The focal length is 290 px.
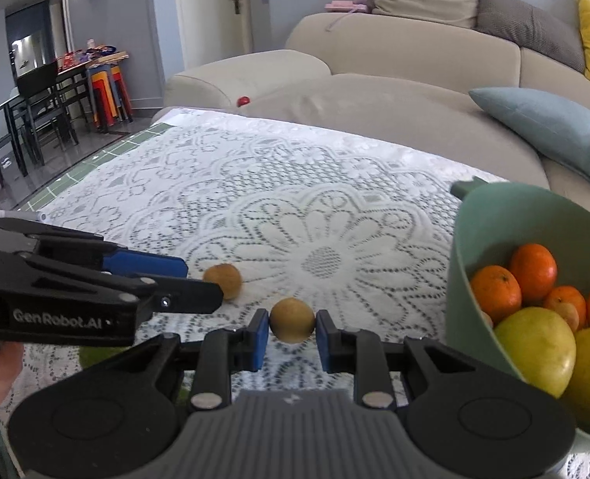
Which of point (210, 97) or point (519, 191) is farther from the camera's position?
point (210, 97)

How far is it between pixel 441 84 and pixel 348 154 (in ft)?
2.604

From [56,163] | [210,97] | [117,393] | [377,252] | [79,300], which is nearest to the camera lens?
[117,393]

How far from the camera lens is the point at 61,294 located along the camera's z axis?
0.251 ft

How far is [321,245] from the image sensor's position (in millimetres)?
249

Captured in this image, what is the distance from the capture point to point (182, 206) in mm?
305

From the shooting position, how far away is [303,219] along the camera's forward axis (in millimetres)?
278

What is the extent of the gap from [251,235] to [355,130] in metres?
0.320

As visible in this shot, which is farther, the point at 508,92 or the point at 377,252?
the point at 508,92

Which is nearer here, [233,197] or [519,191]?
[519,191]

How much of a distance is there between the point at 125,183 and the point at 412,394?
425mm

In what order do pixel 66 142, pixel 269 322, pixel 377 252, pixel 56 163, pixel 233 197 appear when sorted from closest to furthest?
pixel 269 322 < pixel 377 252 < pixel 233 197 < pixel 56 163 < pixel 66 142

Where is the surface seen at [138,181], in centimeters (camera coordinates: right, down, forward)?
(-22.0, -8.3, 36.5)

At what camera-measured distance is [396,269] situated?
0.224m

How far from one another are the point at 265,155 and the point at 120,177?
22.6cm

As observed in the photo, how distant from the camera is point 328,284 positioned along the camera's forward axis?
0.216 metres

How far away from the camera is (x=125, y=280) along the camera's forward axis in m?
0.110

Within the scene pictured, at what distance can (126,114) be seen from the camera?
2.189 m

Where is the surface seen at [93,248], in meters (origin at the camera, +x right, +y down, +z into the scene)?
(-0.120, 0.005, 0.144)

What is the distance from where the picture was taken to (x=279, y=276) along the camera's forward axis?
22.5 centimetres

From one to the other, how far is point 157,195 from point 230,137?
0.606 feet

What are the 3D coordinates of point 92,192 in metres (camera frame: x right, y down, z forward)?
(-0.304, -0.073, 0.360)

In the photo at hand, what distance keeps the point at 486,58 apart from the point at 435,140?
0.729 metres
